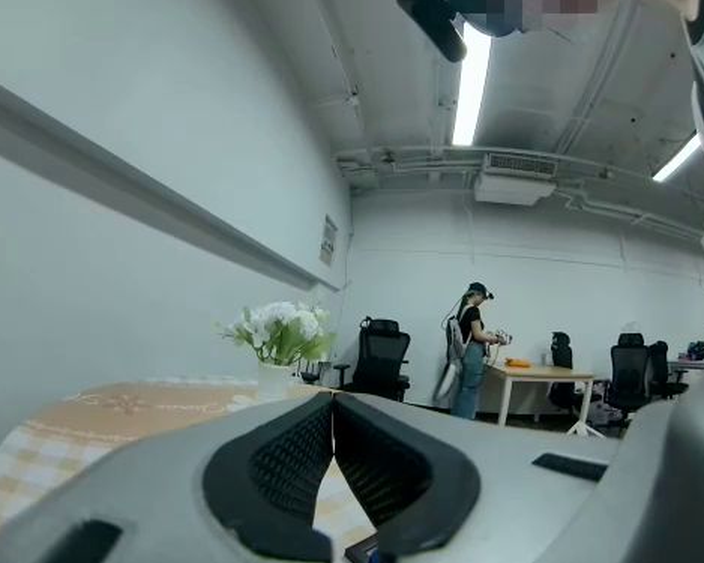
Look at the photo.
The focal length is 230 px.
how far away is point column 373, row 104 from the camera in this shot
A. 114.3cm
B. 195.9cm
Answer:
B
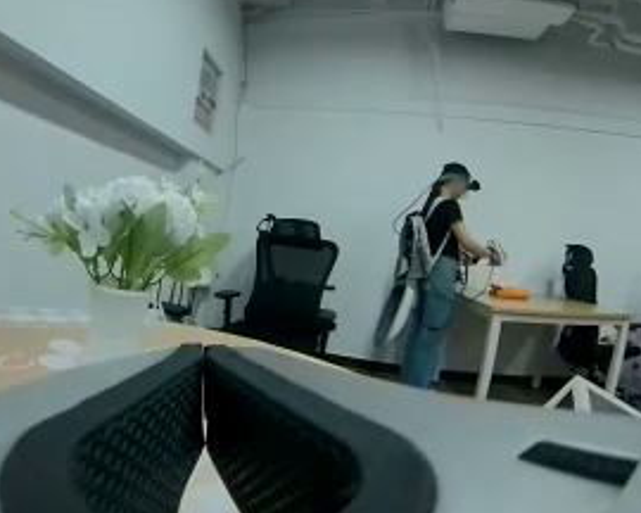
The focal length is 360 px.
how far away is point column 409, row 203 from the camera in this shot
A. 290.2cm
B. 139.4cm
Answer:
A
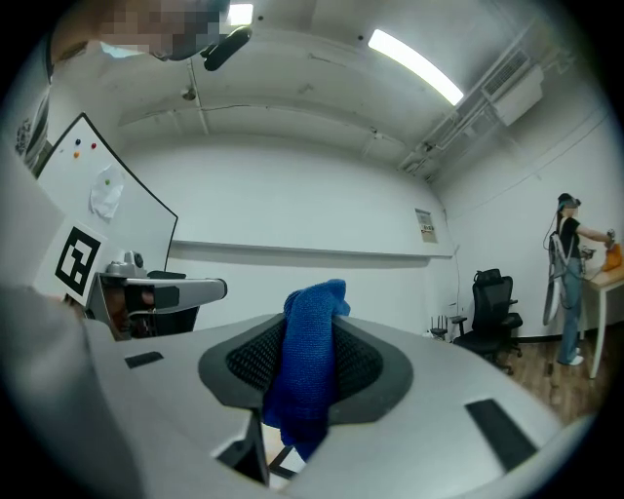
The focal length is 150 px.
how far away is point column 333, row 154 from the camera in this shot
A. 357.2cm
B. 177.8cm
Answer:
B
